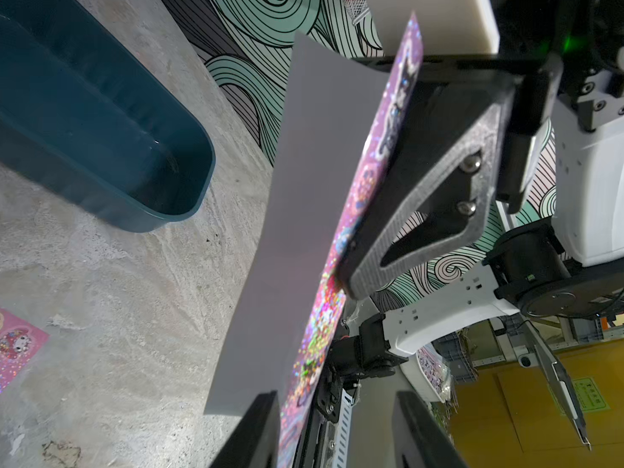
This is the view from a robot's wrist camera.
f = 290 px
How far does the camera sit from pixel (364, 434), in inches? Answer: 21.7 in.
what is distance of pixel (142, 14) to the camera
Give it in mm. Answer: 488 mm.
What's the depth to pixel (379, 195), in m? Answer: 0.107 m.
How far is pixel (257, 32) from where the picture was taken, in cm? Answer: 58.8 cm.
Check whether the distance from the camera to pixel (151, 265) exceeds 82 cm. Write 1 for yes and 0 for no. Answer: 0
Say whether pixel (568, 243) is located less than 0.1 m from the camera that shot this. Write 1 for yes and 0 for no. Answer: 0
